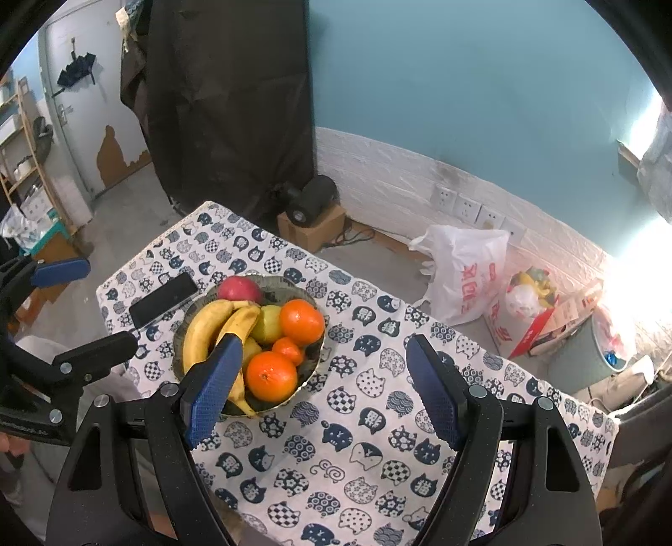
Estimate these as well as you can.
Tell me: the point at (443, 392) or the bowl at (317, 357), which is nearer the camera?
The point at (443, 392) sits closer.
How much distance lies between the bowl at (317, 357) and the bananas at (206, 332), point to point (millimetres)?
It's about 155 mm.
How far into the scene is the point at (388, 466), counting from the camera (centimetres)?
Around 26.5 cm.
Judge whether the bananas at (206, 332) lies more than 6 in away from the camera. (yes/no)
yes
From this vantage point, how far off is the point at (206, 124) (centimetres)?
It's 58.2 cm away.
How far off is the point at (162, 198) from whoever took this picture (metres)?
1.466 m, roughly.
